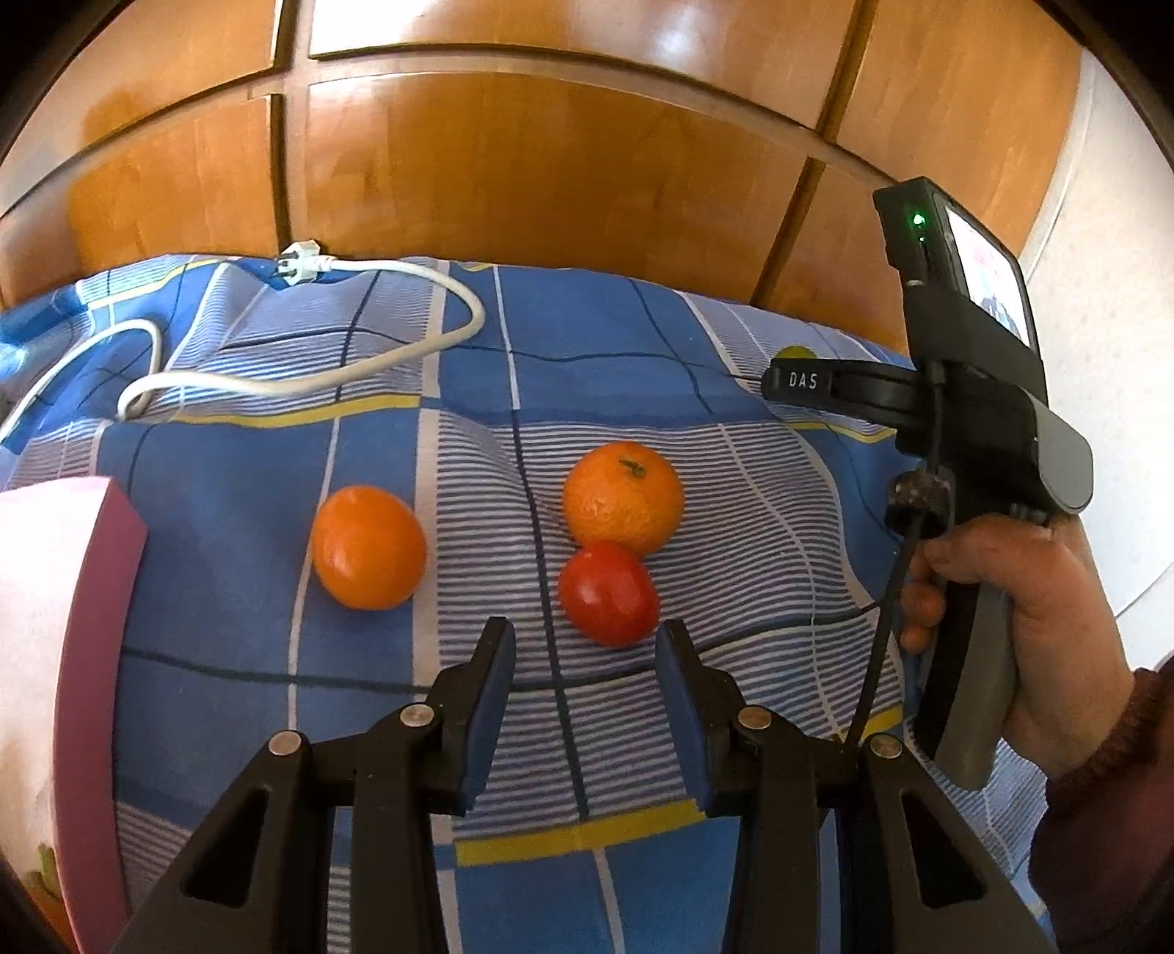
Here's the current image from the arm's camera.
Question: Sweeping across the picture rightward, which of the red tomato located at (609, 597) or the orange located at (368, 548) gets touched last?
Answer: the red tomato

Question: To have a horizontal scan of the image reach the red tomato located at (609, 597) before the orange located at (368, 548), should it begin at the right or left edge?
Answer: right

